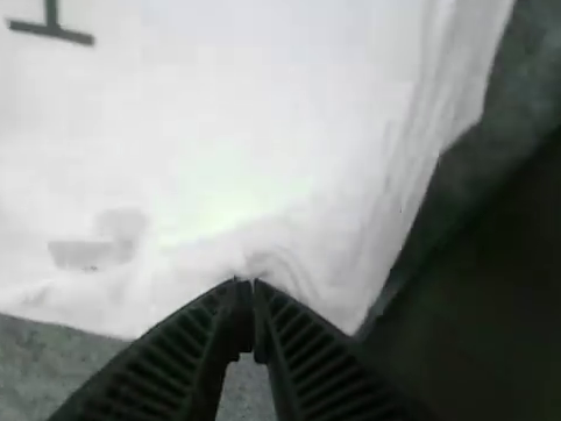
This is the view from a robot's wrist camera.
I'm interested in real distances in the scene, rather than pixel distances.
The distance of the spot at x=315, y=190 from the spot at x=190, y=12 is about 52 millimeters.
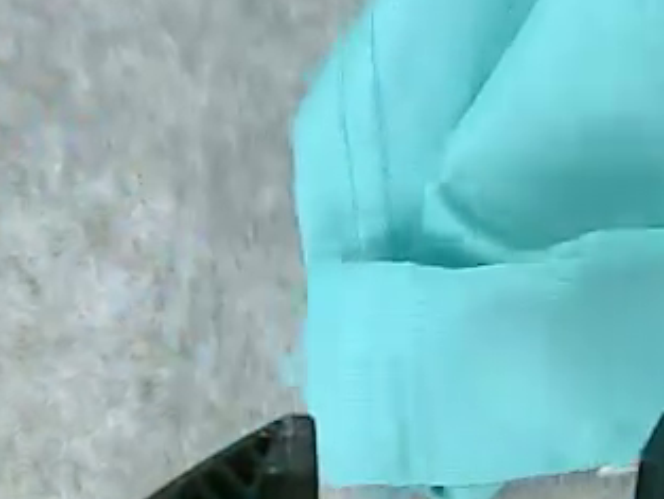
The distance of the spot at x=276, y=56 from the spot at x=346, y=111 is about 18 millimeters.
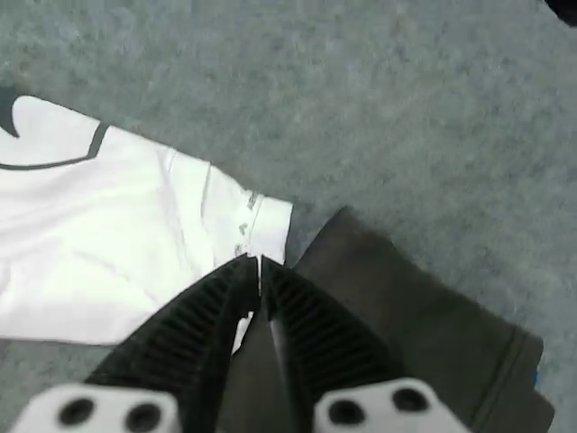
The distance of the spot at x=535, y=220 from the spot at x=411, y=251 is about 95 millimeters.
